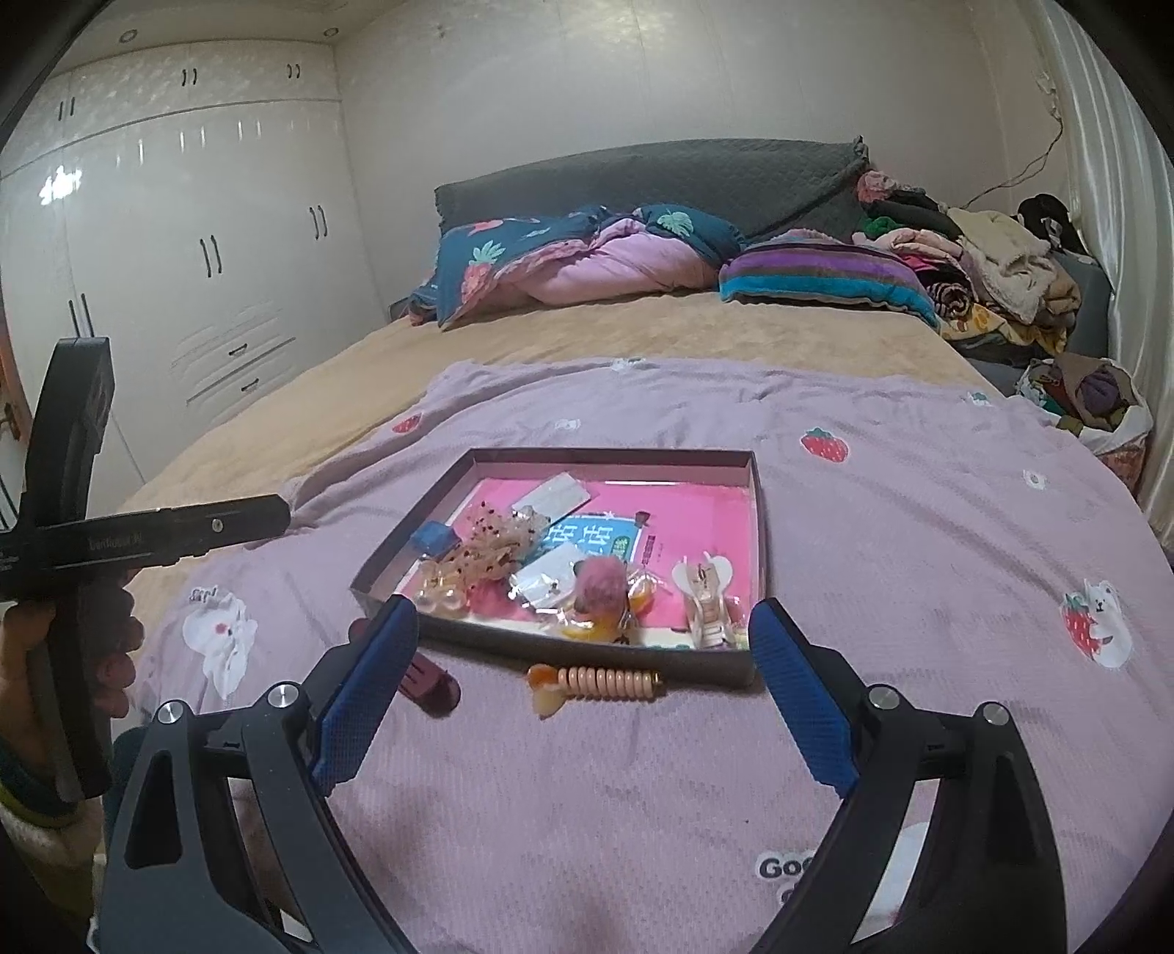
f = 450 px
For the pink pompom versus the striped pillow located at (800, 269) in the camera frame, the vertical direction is down.
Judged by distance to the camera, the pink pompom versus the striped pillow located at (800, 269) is closer.
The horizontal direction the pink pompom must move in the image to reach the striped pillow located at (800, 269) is right.
